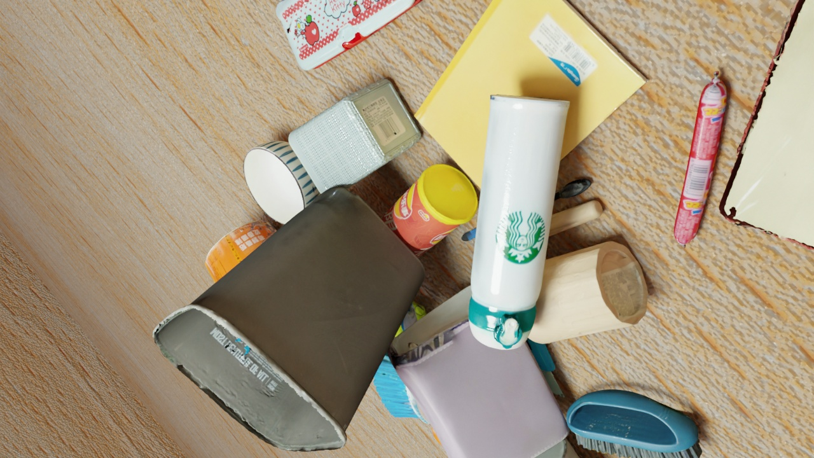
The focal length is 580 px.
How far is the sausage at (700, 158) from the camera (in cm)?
46.5
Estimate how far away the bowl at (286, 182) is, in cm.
79.6
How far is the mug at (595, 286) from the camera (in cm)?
57.1
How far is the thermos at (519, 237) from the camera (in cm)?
51.9
